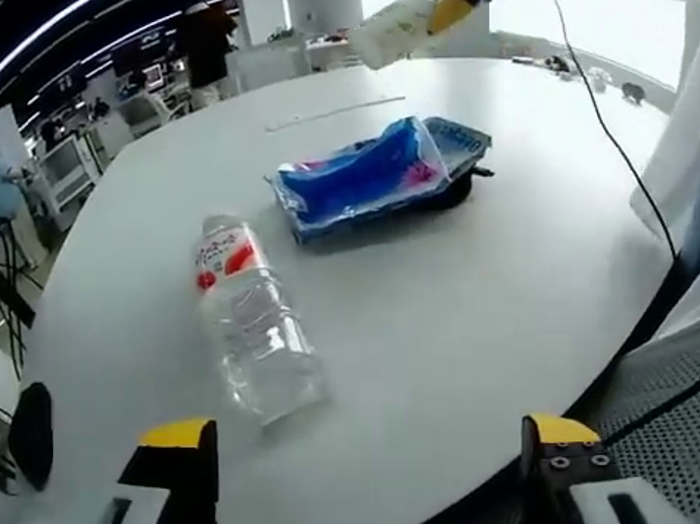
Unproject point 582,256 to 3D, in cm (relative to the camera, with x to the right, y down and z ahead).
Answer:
(19.8, -0.8, 21.2)

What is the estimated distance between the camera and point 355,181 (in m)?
0.262

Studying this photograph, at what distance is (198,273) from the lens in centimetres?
18.0

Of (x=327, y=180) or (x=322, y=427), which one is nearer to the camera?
(x=322, y=427)

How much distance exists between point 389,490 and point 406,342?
9.0 cm

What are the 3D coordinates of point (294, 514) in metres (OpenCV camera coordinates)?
(-0.031, 0.125, 0.116)

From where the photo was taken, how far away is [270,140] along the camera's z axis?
0.483 meters

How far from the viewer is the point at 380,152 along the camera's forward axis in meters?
0.256

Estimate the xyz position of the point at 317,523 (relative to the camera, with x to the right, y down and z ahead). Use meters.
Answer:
(-0.019, 0.127, 0.112)

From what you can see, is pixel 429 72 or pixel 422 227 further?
pixel 429 72

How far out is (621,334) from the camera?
0.154 m

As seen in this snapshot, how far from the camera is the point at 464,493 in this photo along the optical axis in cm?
11.3

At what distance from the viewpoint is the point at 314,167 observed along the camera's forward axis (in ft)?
1.008

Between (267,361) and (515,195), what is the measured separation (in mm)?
281

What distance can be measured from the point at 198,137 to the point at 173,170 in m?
0.174

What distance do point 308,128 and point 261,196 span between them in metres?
0.218

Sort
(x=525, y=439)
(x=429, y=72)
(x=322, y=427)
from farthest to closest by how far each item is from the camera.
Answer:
(x=429, y=72), (x=322, y=427), (x=525, y=439)

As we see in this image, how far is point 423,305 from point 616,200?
0.296 meters

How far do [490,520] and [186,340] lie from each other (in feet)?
0.750

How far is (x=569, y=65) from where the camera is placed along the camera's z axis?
3.635ft

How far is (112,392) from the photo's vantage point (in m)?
0.177

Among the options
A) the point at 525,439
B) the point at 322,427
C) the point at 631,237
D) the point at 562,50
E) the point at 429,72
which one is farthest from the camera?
the point at 562,50

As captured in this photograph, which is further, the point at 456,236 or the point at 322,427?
the point at 456,236
